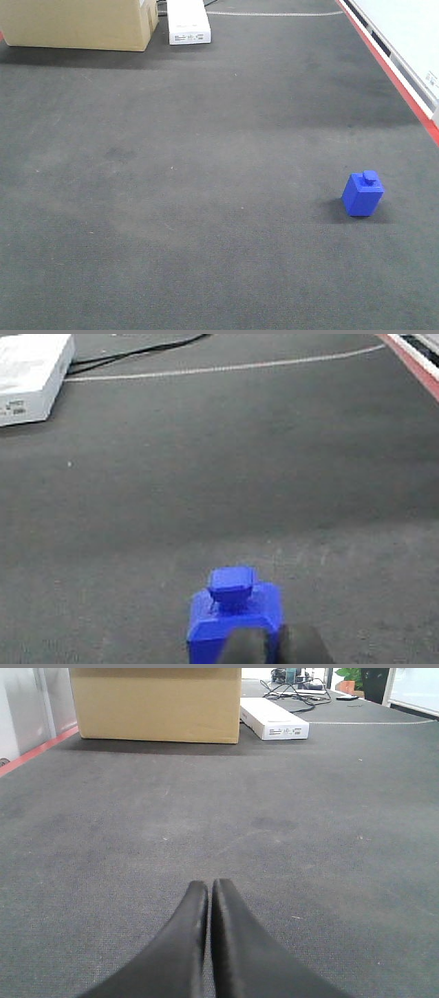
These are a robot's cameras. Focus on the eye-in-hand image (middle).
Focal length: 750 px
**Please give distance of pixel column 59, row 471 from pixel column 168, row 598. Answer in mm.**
~361 millimeters

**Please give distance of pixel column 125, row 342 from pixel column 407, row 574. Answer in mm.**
~1297 millimeters

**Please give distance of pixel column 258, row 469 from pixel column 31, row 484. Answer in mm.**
~247 millimeters

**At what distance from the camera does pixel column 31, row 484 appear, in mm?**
Its depth is about 831 millimeters.

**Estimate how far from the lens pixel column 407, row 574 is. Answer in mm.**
Estimated at 540 millimeters.

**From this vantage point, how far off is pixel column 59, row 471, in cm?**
The depth is 86.5 centimeters.

